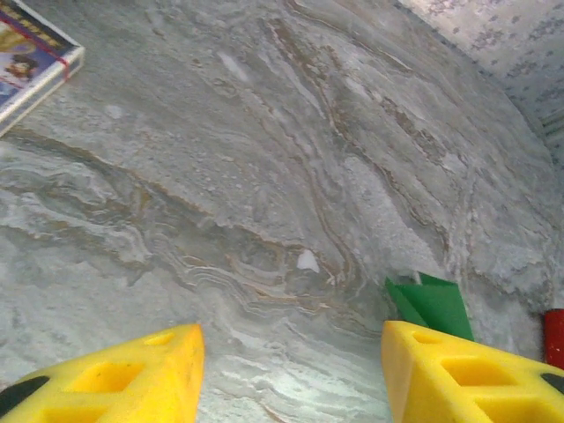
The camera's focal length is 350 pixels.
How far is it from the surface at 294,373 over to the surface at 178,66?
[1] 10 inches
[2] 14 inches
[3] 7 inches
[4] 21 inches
[1] 10 inches

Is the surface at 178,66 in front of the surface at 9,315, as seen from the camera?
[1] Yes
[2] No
[2] No

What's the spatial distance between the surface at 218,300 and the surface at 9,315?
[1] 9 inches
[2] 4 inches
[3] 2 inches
[2] 4 inches

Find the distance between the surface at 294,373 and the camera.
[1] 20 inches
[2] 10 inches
[2] 10 inches

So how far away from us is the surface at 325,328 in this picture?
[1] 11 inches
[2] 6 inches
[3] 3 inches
[1] 11 inches

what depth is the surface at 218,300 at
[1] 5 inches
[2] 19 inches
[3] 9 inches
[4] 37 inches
[3] 9 inches

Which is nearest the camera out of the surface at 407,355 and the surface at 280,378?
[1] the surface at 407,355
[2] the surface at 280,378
[1] the surface at 407,355

